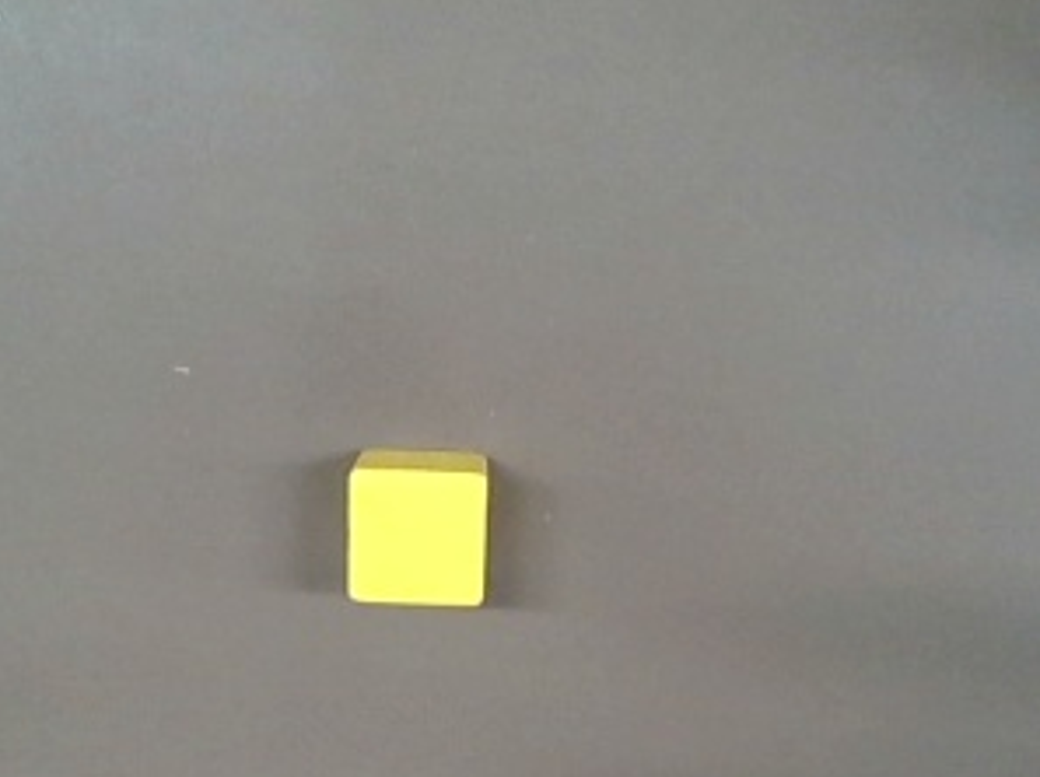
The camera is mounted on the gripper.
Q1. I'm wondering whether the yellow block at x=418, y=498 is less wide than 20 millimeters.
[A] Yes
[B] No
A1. B

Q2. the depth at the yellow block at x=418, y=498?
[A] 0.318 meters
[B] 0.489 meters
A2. B

